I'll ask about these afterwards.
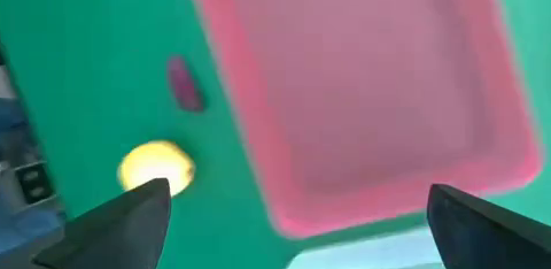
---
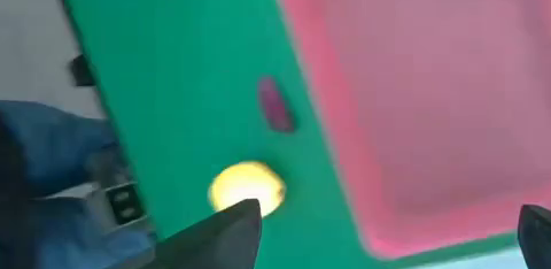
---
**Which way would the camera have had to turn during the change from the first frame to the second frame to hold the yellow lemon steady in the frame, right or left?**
right

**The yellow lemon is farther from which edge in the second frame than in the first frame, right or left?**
left

